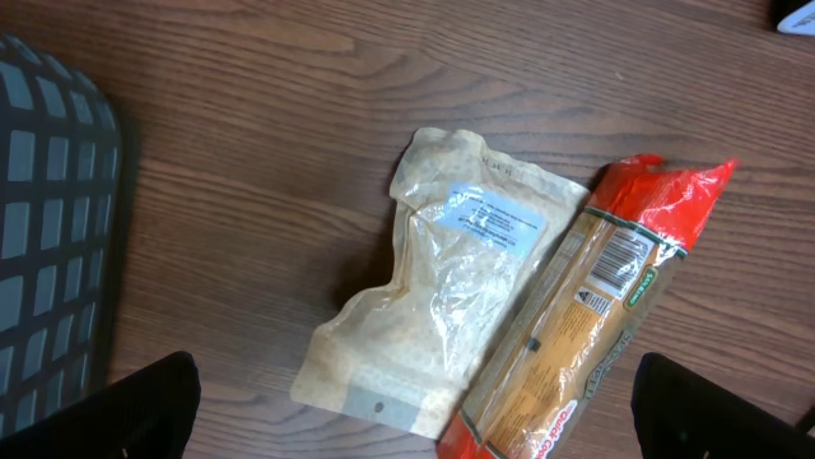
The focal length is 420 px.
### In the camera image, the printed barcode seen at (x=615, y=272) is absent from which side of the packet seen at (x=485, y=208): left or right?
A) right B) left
B)

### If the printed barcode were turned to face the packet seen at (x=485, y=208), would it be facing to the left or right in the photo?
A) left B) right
A)

